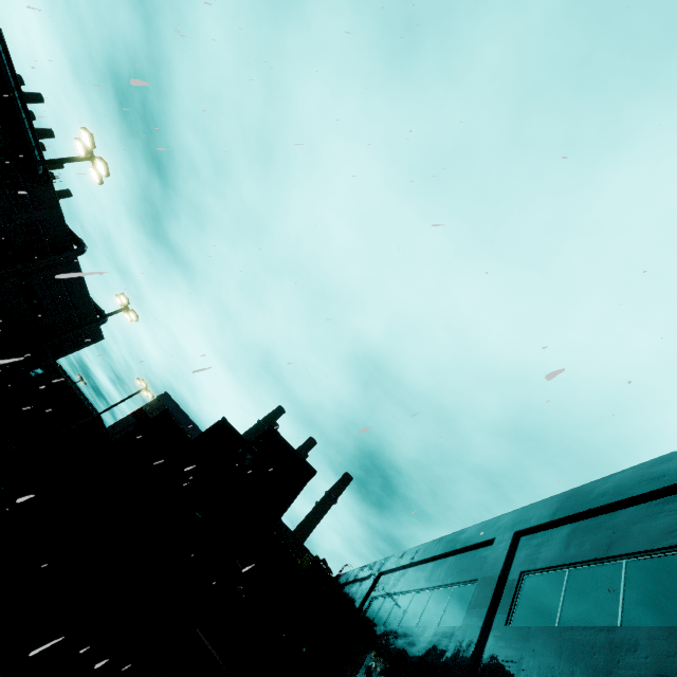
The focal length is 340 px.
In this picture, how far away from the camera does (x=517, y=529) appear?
10484mm

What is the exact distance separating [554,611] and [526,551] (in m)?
2.20

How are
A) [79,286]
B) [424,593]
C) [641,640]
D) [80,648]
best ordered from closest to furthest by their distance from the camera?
[641,640], [80,648], [424,593], [79,286]

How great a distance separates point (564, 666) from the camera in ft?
20.9

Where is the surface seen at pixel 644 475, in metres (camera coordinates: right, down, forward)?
(7.07, 3.16, 7.82)

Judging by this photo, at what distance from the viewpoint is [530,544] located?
9828 millimetres

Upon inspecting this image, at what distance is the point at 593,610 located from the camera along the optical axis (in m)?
6.84

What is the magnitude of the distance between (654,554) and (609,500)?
1.63 m

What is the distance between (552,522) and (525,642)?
312 cm

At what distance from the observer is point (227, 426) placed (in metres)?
16.0

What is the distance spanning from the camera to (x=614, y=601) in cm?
664

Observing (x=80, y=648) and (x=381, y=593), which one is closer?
(x=80, y=648)

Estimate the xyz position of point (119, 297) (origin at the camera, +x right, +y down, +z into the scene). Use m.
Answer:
(-15.64, -2.90, 24.12)

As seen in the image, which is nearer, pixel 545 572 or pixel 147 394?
pixel 545 572

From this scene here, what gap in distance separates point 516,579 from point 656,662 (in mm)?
4311

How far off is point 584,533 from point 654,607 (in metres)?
2.50

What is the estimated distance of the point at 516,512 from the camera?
443 inches

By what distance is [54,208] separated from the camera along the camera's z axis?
38875mm

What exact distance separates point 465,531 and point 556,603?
5.83 metres

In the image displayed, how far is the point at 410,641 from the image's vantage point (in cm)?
1134

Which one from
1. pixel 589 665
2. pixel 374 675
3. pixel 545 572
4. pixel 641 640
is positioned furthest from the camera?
pixel 374 675

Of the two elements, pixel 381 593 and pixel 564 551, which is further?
pixel 381 593

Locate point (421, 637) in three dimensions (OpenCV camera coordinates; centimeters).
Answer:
(270, 971, 1100)
